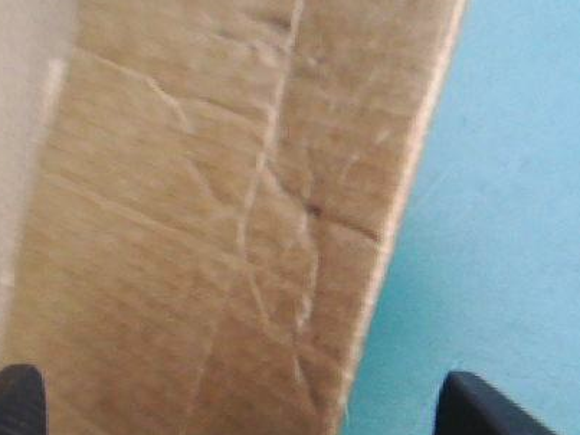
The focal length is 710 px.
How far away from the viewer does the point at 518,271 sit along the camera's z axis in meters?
0.216

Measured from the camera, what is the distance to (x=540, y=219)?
0.215m

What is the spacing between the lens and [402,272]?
218 mm

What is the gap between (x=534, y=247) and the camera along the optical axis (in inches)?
8.48

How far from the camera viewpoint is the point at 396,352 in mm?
220

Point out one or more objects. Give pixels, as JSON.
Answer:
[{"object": "creased wall", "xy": [233, 280]}]

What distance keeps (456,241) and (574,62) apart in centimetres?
5.9

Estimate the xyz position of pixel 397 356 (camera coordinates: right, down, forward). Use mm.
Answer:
(33, 43, 220)

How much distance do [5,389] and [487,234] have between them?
0.502 ft

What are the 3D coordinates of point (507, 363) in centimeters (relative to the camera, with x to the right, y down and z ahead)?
(6.4, 4.4, 21.9)

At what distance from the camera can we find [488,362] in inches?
8.62

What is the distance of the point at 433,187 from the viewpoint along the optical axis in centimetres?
21.6

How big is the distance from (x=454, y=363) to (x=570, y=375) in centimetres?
3.3

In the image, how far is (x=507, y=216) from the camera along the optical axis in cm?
21.5

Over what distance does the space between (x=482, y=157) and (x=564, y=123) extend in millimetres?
24
